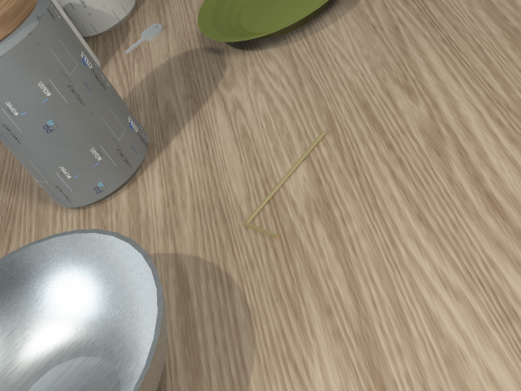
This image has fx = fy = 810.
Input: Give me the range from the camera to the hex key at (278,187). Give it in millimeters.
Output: about 499 mm
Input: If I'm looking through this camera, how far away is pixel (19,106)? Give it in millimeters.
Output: about 516 mm
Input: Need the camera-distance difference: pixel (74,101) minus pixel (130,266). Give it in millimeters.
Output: about 82 mm
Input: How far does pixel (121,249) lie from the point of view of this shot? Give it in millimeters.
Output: about 449 mm
